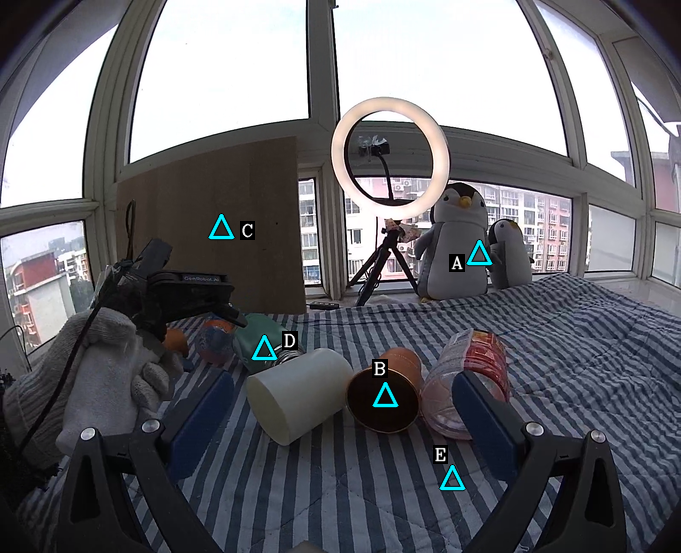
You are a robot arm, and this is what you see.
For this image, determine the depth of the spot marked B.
0.254 metres
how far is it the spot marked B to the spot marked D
0.150 metres
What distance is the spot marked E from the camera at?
0.169 metres
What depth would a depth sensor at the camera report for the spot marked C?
0.542 metres
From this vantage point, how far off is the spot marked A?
0.560 metres
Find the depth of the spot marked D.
0.299 metres
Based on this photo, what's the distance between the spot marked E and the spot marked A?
0.522 metres
